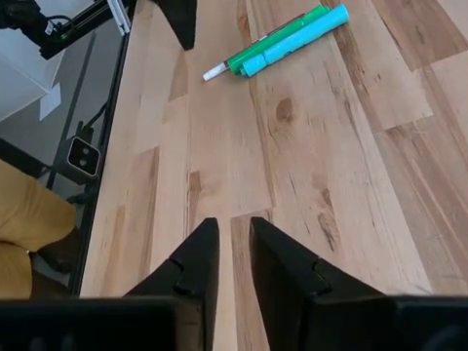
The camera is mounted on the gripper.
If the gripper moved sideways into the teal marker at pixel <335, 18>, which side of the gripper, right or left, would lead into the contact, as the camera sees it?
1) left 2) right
2)

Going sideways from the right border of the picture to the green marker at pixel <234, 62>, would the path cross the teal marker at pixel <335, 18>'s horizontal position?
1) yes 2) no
1)

